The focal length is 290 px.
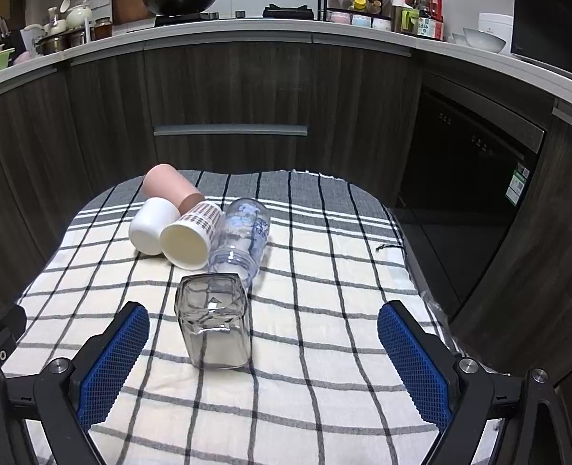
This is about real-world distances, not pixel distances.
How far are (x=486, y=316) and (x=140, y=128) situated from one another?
1283mm

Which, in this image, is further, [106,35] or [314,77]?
[106,35]

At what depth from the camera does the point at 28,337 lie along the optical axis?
9.51 inches

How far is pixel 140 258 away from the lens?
39.4 cm

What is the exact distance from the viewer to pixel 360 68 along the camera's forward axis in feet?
2.861

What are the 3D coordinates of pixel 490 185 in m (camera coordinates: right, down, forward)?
(0.493, -0.105, 0.566)

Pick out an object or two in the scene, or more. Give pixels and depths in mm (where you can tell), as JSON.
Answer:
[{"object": "checked cloth", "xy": [330, 418], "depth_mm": 230}, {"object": "clear square glass cup", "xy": [214, 323]}]

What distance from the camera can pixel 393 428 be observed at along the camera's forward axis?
212 millimetres

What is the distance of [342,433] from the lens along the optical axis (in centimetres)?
21.4

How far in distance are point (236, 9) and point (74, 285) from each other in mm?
1459

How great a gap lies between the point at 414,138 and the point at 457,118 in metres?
0.300

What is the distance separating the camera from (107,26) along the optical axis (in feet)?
3.308

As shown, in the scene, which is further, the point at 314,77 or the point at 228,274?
the point at 314,77

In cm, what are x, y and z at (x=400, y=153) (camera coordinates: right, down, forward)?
(45.8, -30.7, 106.6)

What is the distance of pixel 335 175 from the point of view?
113.9 cm

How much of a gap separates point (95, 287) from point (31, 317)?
111mm

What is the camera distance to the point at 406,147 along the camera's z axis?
3.442ft

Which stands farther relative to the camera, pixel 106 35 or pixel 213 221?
pixel 106 35
